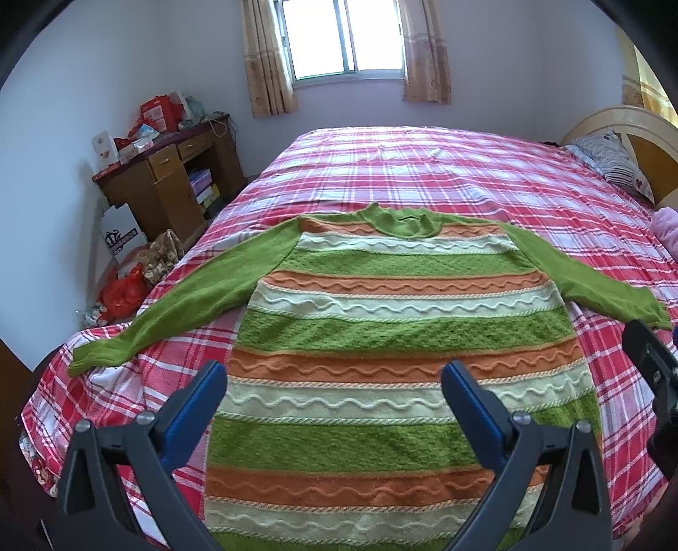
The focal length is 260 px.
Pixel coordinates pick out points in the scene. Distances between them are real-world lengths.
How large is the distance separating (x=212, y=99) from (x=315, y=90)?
2.955 ft

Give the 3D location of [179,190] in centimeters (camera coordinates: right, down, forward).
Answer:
(-94.7, -61.2, 133.5)

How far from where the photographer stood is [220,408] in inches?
8.19

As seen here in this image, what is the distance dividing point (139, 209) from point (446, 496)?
5.941ft

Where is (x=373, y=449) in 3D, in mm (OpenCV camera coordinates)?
(34, 128, 178)

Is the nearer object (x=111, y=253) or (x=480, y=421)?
(x=480, y=421)

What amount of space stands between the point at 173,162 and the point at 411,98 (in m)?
1.721

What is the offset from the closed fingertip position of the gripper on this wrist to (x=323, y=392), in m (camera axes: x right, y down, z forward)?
(-0.006, 0.056, 0.087)

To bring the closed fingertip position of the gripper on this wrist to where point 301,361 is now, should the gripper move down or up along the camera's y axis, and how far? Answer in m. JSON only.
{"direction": "down", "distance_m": 0.034}

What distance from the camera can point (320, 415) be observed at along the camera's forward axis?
0.667 feet

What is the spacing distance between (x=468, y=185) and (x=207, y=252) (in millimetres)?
544

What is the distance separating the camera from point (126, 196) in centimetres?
116.6

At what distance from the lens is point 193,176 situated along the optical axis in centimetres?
157.7

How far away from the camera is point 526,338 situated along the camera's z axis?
0.709ft

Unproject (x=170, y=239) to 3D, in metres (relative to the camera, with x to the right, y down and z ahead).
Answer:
(-0.922, -0.288, 1.271)

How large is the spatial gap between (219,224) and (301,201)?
187mm

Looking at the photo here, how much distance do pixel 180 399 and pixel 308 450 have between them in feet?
0.480

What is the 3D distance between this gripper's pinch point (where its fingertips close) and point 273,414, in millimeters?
119

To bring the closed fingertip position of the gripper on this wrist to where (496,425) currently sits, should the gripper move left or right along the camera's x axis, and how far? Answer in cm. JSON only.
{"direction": "right", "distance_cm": 5.3}

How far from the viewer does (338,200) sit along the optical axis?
475 millimetres

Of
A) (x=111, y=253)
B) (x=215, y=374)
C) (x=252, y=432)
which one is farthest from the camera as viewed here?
(x=111, y=253)

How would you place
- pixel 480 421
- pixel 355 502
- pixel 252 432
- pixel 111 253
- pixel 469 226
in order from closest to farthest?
pixel 480 421
pixel 355 502
pixel 252 432
pixel 469 226
pixel 111 253

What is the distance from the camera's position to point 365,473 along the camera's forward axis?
16.7 centimetres

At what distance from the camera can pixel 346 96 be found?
160.4 cm

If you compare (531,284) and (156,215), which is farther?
(156,215)

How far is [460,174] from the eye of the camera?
21.36 inches
